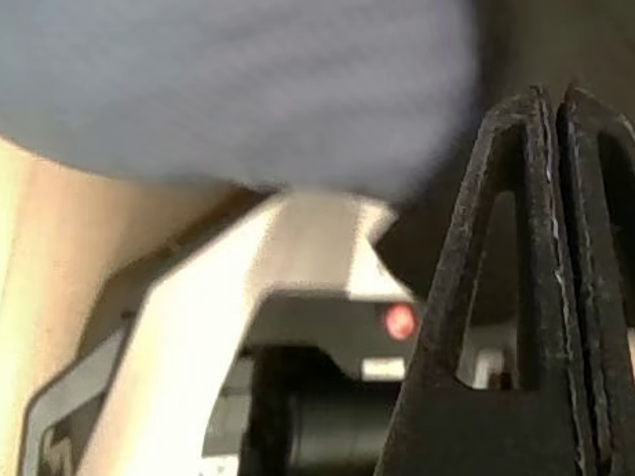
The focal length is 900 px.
Euclidean distance the surface at <149, 340> to the surface at <445, 149> (metres):
0.436
line length the surface at <134, 432> to the surface at <396, 147> (metres):
0.473
lens-to-surface at <320, 207> distance (metres):
0.845
the surface at <134, 432> z distance from camera (metres):
0.836
the surface at <24, 4> depth from viewpoint (metres):
0.387
d(the surface at <320, 207>, the surface at <250, 366>) (metres):
0.168
